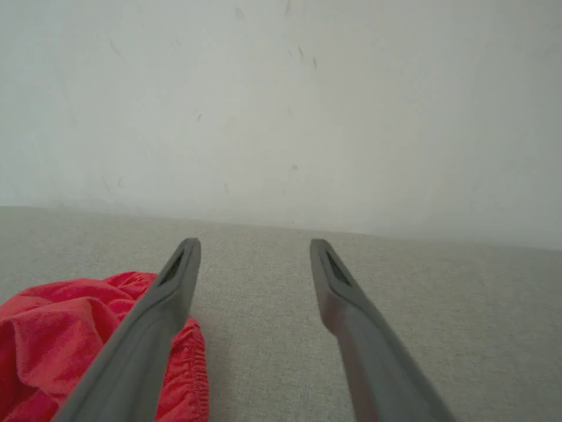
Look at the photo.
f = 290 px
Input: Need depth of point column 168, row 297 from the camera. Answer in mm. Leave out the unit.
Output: 77
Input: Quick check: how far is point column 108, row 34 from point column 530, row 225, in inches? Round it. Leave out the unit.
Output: 27
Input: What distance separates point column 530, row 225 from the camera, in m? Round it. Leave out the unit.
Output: 0.46
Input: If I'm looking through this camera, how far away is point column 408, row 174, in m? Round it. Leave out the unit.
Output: 0.45
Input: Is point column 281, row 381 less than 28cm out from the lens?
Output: yes
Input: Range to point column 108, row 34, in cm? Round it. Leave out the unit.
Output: 39
